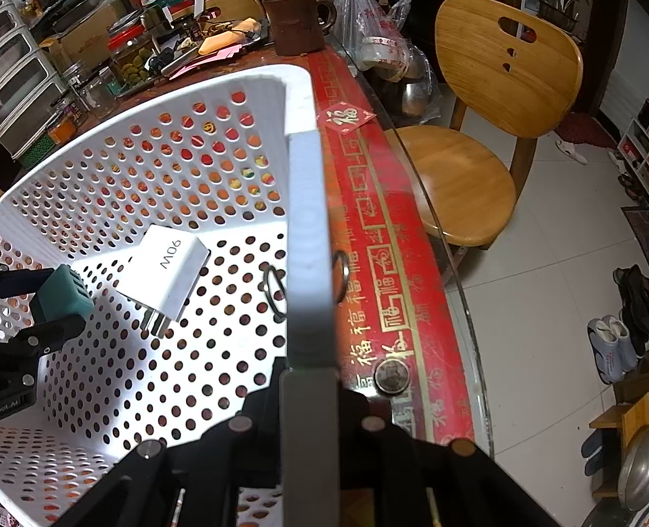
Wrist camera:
> Seen from the camera, which is farther off, pixel 463,310 or pixel 545,209?
Pixel 545,209
> Seen from the camera, which is farther off, pixel 344,218 or pixel 172,480?
Pixel 344,218
> Seen from the camera, which is farther off, pixel 167,219 or pixel 235,410?
Pixel 167,219
> How far away from the viewer does pixel 82,325 sit in inches? Round it.
~6 inches
> Measure how far pixel 172,480 and pixel 167,219 are from each other. Give it in inches. Round it.
~8 inches
> How far apart are pixel 545,209 and pixel 344,218 in real space, point to point in inches? Round it.
~54 inches
